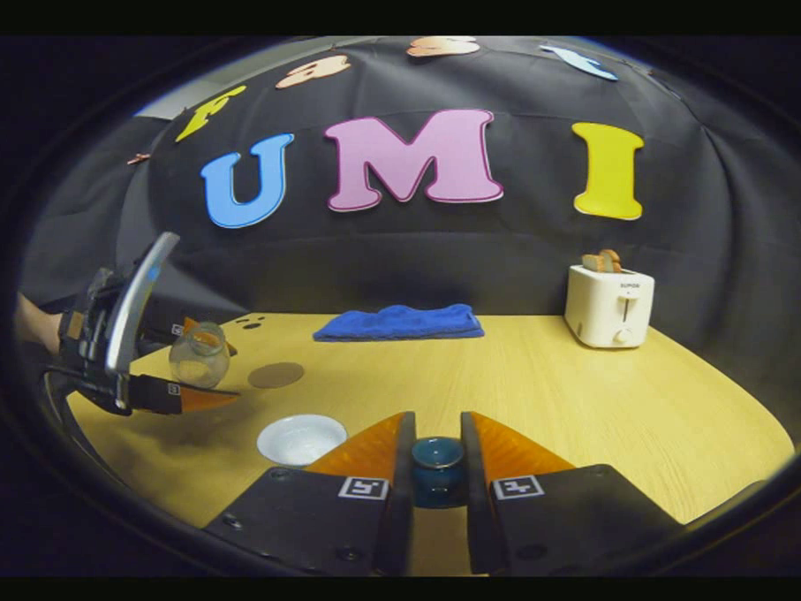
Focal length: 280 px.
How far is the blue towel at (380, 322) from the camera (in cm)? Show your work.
Actual span ≈ 35.0 cm
Opposite edges: (327, 324), (477, 320)
Apparent span = √((477 - 327)² + (324 - 320)²) = 150 px
Distance = focal length × actual span / apparent span = 280 × 35.0 / 150 = 65.3 cm
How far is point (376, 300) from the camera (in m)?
0.70
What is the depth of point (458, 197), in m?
0.55
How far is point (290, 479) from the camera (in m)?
0.06
